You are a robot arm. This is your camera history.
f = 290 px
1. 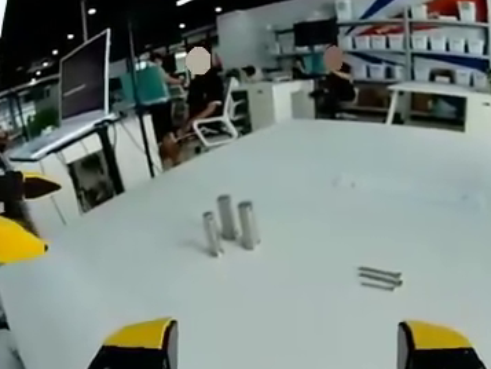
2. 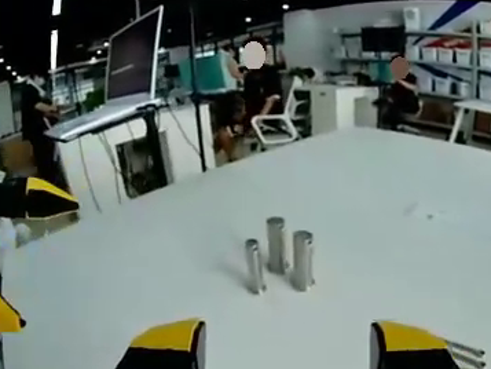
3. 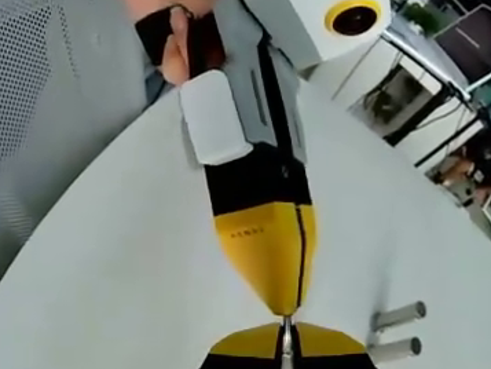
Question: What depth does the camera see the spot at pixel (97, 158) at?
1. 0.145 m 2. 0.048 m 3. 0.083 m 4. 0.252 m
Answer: 4

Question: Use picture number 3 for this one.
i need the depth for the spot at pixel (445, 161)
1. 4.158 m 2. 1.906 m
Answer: 2

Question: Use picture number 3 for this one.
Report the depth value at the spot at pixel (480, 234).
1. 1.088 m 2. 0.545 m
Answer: 2

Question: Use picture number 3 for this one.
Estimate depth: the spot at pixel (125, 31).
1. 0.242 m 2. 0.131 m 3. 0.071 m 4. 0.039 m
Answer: 1

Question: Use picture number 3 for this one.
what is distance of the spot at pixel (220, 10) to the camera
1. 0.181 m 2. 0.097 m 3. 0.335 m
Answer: 2

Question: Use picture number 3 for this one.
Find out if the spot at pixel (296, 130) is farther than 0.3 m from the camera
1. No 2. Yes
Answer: 1

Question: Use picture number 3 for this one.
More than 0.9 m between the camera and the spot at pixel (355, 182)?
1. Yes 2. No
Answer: 2

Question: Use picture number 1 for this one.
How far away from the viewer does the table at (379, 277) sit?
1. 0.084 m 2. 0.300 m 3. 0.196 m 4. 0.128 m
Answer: 2

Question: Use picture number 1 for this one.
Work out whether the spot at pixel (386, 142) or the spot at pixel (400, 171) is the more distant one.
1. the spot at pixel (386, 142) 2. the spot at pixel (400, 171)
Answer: 1

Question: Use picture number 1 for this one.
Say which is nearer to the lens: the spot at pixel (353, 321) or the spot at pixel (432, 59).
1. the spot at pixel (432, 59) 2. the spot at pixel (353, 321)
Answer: 2

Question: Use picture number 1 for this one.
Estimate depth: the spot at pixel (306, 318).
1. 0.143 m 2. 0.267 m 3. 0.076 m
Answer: 2

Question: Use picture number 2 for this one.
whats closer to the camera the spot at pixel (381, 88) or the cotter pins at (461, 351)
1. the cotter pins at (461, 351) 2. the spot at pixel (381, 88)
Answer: 1

